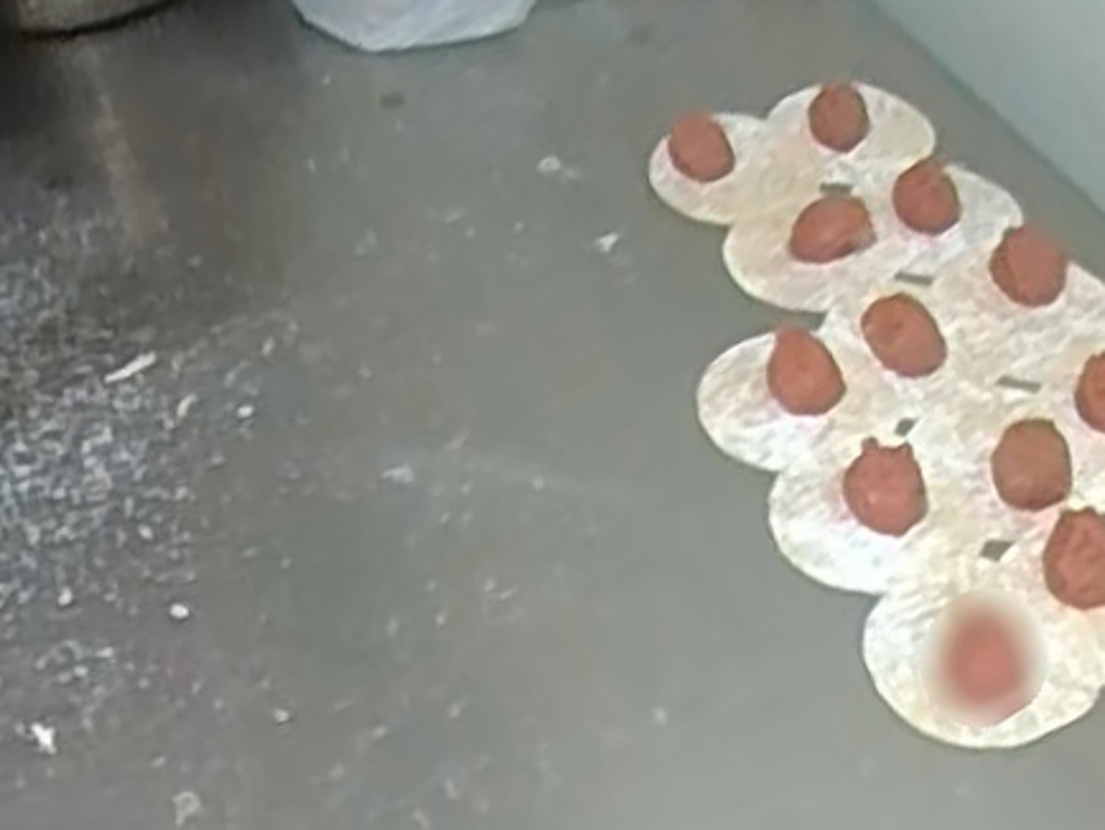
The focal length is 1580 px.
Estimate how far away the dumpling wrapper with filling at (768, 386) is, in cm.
69.2
